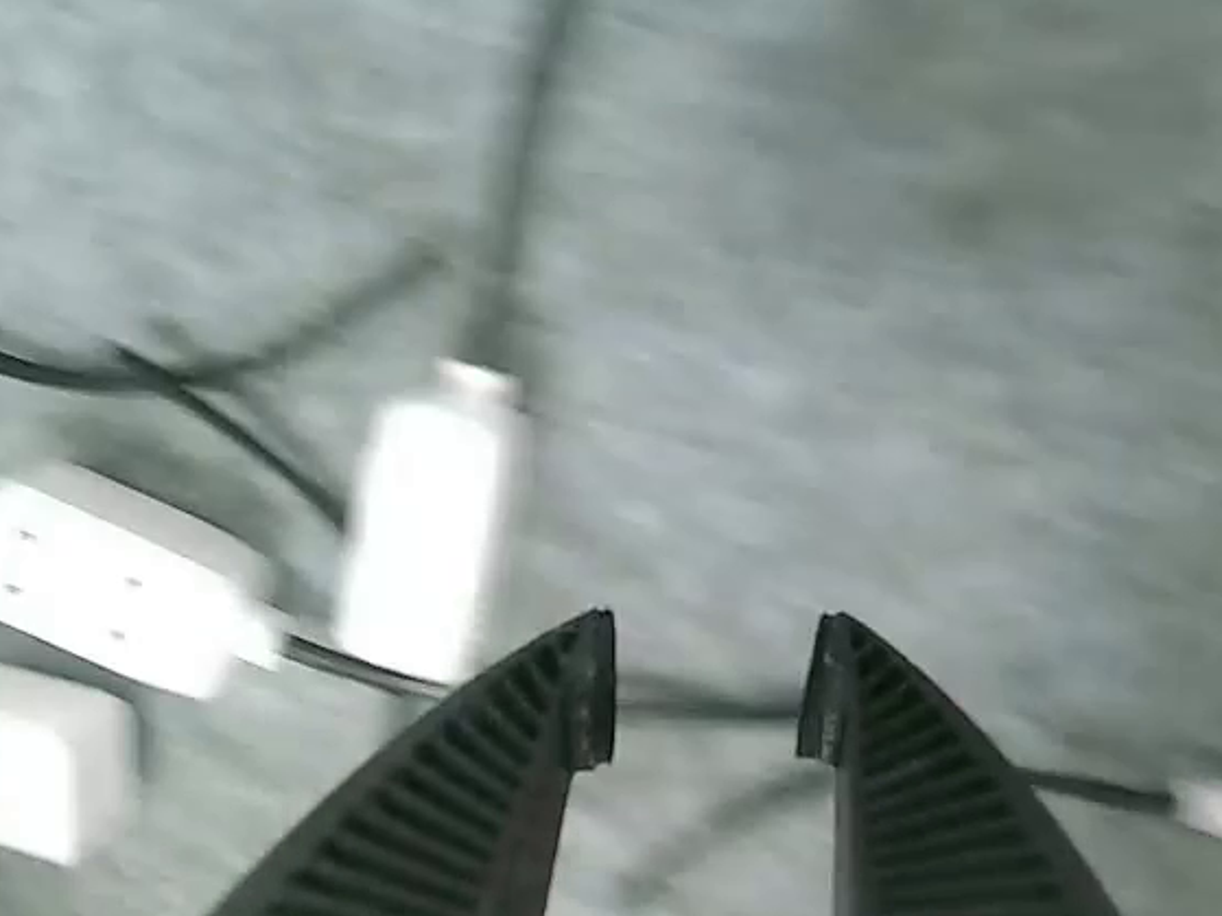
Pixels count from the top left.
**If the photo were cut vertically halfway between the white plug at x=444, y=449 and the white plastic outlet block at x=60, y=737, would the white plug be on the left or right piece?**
right

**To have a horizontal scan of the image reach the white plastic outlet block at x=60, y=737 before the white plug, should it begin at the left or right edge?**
left

